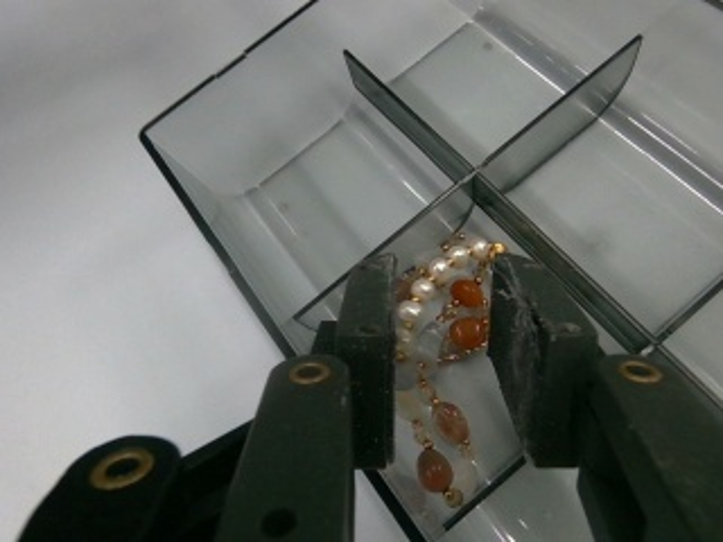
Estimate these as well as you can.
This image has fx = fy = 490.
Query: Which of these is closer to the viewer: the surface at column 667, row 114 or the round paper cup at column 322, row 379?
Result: Not visible.
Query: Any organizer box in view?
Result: Yes.
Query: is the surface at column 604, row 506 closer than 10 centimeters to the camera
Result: Yes.
